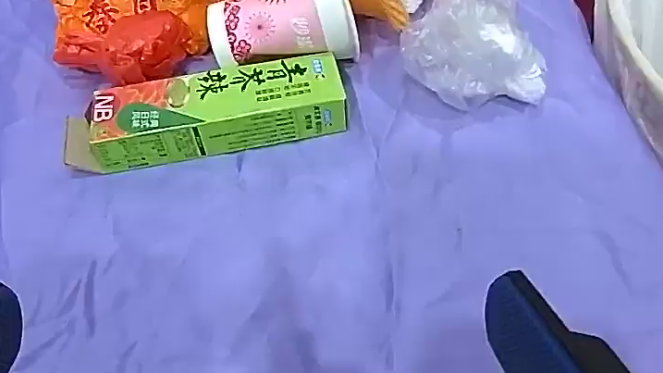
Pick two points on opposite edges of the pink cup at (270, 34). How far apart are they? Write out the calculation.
True size ≈ 8.3 cm
Endpoints: (213, 49), (352, 13)
Size in pixels = √((352 − 213)² + (49 − 13)²) = 144 px
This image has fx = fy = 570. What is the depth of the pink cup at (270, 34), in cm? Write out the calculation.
Distance = focal length × true size ÷ size in pixels = 570 × 8.3 ÷ 144 = 32.9 cm
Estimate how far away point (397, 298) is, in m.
0.250
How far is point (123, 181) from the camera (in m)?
0.322
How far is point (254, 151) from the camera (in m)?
0.324
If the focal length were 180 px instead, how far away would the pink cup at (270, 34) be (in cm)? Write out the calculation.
Distance = focal length × true size ÷ size in pixels = 180 × 8.3 ÷ 144 = 10.4 cm
